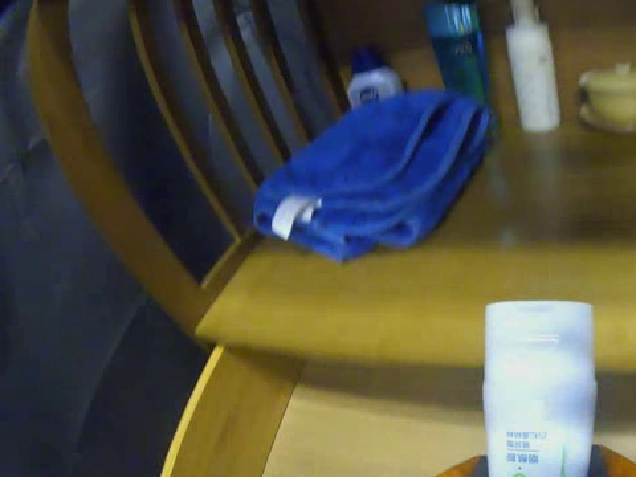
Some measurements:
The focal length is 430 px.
Who's farther from the camera here, the small cream lidded cup seen at (623, 93) or the white pump bottle seen at (529, 61)?
Options: the white pump bottle | the small cream lidded cup
Answer: the white pump bottle
The folded blue towel seen at (374, 174) and the brown wooden worktop seen at (606, 286): which of them is farther from the lens?
Options: the brown wooden worktop | the folded blue towel
Answer: the folded blue towel
Verify: the spot at pixel (188, 145) has smaller depth from the camera than the spot at pixel (354, 113).
Options: No | Yes
Answer: Yes
Which is farther from the spot the photo was taken from, the spot at pixel (362, 325) or the spot at pixel (520, 407)?
Options: the spot at pixel (520, 407) | the spot at pixel (362, 325)
Answer: the spot at pixel (362, 325)
I'd like the distance from the camera to the spot at pixel (286, 232).
Options: 345 mm | 522 mm
Answer: 345 mm
Tell me whether the spot at pixel (588, 252) is closer to the camera than the spot at pixel (178, 285).
Options: Yes | No
Answer: Yes
dist the folded blue towel seen at (374, 174) to the small cream lidded cup seen at (623, 93)?
Options: 812 mm | 126 mm | 234 mm | 436 mm
Answer: 234 mm
